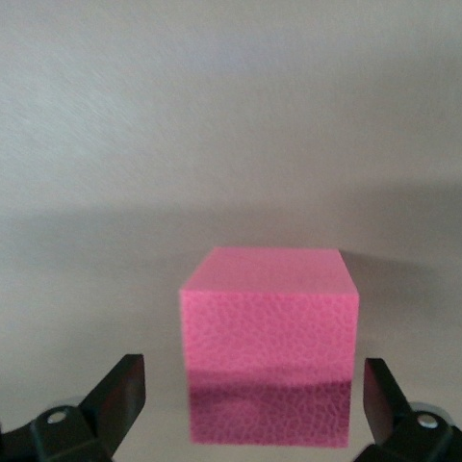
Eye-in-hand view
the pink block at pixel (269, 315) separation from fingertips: 5.4 centimeters
